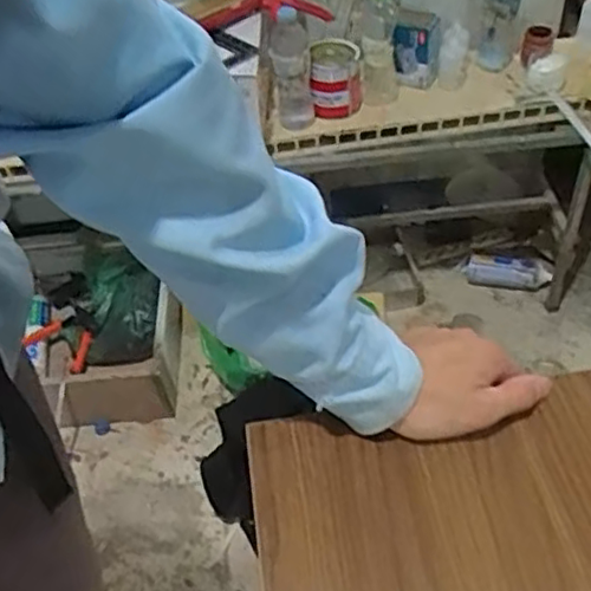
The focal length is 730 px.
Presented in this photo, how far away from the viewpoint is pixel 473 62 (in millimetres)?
1408

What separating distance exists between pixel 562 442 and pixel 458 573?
0.12 metres

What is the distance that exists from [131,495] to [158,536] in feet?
0.35

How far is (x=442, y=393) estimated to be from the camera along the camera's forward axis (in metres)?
0.47

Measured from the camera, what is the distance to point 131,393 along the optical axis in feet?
4.65

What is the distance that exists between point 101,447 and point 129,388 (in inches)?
7.11

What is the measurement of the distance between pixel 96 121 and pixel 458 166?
1.54 m

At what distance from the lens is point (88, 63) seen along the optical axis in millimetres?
301

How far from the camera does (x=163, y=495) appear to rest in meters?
1.42

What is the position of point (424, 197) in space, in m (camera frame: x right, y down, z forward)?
(0.334, -0.252, 1.881)

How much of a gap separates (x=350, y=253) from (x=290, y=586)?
197 millimetres

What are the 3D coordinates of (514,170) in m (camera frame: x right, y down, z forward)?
(0.523, -0.297, 1.732)

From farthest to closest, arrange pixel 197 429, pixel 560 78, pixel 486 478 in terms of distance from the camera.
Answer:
1. pixel 197 429
2. pixel 560 78
3. pixel 486 478

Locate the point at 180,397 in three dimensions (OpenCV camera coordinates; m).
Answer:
(-0.245, 0.218, 1.562)

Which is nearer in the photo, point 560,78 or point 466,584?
point 466,584

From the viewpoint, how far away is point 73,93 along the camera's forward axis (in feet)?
1.02

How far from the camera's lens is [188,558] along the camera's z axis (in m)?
1.33

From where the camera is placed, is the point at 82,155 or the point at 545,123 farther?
the point at 545,123

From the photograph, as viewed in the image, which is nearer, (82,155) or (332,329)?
(82,155)

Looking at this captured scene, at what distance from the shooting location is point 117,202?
375 millimetres

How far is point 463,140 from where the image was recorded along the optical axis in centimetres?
134.7

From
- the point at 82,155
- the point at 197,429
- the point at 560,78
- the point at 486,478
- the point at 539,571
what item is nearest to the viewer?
the point at 82,155

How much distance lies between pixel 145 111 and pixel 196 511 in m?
1.16
